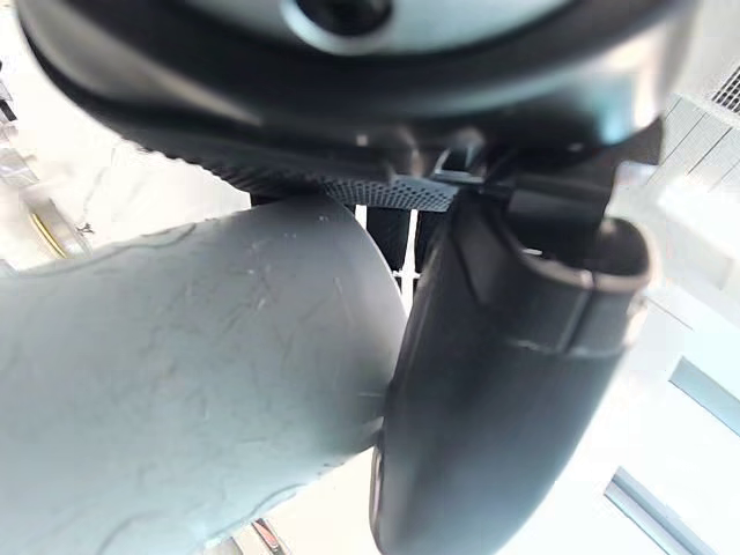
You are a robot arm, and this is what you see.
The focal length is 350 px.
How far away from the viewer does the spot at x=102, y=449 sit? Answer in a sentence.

The estimated depth of the spot at x=102, y=449 from the camera is 2.5 inches.

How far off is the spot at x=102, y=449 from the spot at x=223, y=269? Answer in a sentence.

The vector from the spot at x=223, y=269 to the spot at x=102, y=449 has a length of 1.5 inches.

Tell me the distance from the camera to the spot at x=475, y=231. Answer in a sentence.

The camera sees the spot at x=475, y=231 at a depth of 2.0 inches.

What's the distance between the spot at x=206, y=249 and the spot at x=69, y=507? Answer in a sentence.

The spot at x=206, y=249 and the spot at x=69, y=507 sit about 2.1 inches from each other.

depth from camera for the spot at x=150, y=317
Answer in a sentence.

From the viewpoint of this photo, the spot at x=150, y=317 is 2.8 inches away.

